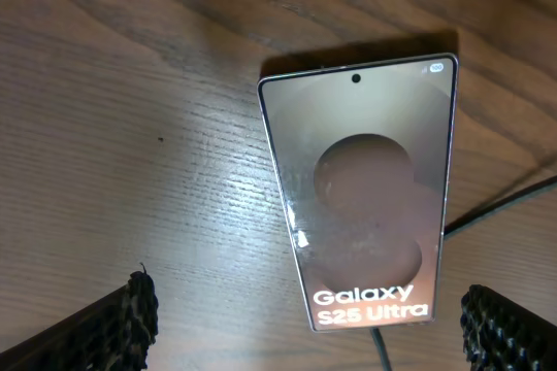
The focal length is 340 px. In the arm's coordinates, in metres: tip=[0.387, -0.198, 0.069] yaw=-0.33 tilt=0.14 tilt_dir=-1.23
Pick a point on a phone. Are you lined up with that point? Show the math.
Phone: pixel (359, 117)
Going straight down, the gripper lands at: (303, 183)
Gap right in the image ≈ 0.022 m
Gap up in the image ≈ 0.031 m
Image right, in the arm's axes = (cos(yaw), sin(yaw)) = (cos(-0.33), sin(-0.33)) = (0.946, -0.324)
Image up, in the arm's axes = (-sin(yaw), cos(yaw)) = (0.324, 0.946)
Move = gap right × image right + gap up × image up = 0.022 × (0.946, -0.324) + 0.031 × (0.324, 0.946) = (0.031, 0.022) m
New position = tip + move = (0.387, -0.198) + (0.031, 0.022) = (0.418, -0.176) m
Length of the move = √(0.031² + 0.022²) = 0.038 m
Lined up (within 0.02 m)? 0.038 ≥ 0.02, so no
